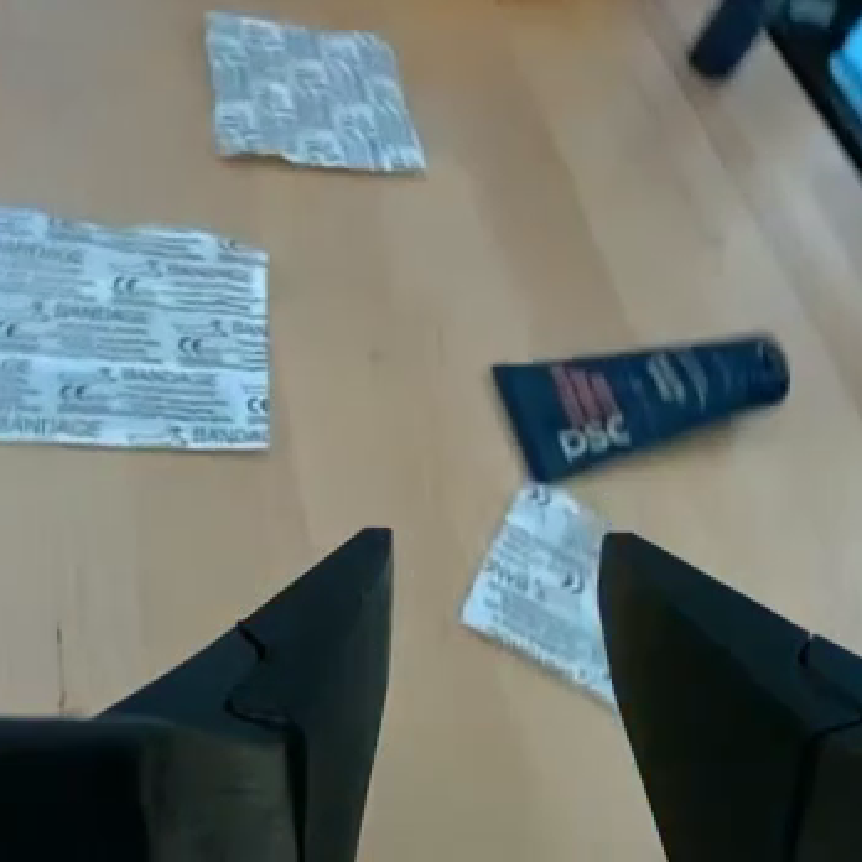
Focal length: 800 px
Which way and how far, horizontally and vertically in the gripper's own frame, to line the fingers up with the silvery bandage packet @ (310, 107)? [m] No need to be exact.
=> 0.06 meters to the left, then 0.07 meters up
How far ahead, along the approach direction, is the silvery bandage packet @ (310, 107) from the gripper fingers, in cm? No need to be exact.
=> about 26 centimeters
